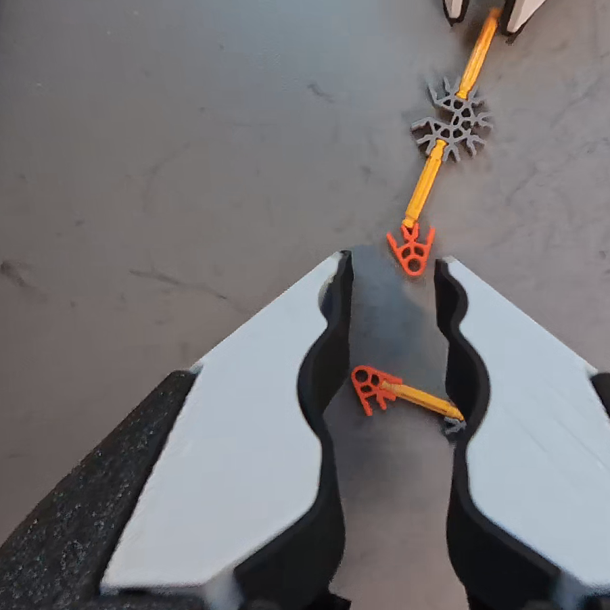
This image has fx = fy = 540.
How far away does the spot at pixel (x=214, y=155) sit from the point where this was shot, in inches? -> It's roughly 6.5 inches from the lens.
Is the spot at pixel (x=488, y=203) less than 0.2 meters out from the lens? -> yes
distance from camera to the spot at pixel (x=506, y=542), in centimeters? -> It's roughly 6.3 centimeters from the lens.
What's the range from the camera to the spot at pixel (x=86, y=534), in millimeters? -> The camera is 73 millimeters from the spot at pixel (x=86, y=534).
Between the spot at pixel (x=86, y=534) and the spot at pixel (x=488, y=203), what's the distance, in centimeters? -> Looks like 12.4 centimeters.
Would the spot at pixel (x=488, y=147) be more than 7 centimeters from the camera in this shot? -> yes
